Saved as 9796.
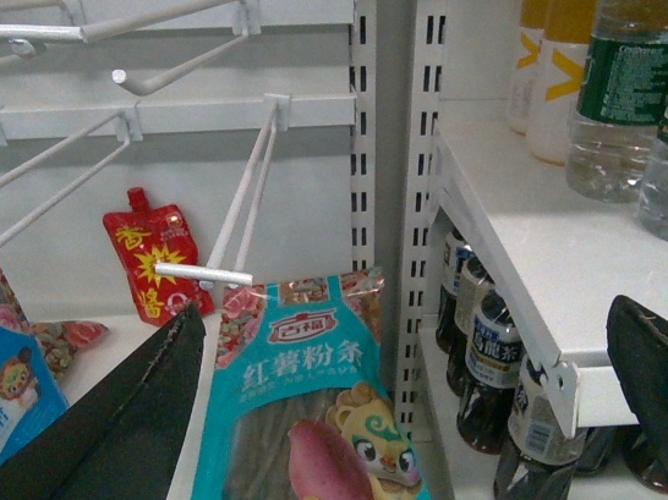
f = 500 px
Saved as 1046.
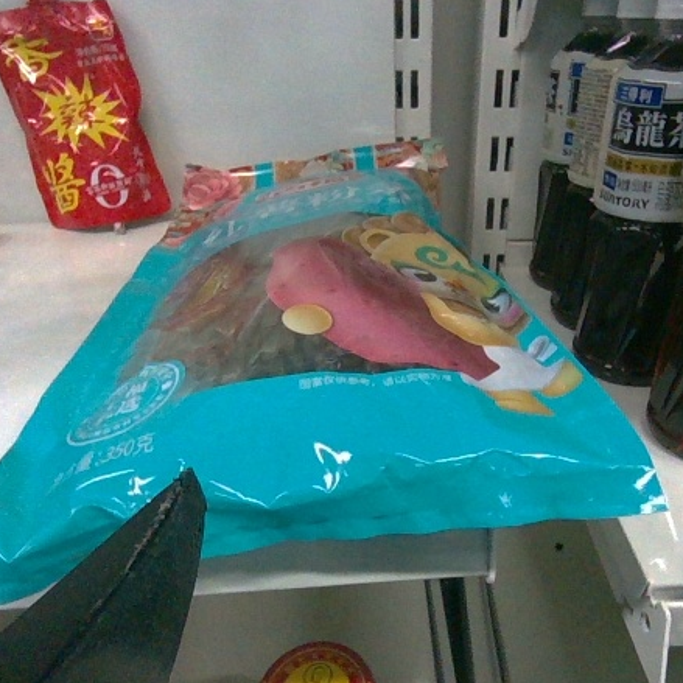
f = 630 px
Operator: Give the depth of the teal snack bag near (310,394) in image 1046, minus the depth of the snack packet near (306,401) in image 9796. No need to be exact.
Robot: -238 mm
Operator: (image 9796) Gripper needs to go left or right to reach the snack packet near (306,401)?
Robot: Left
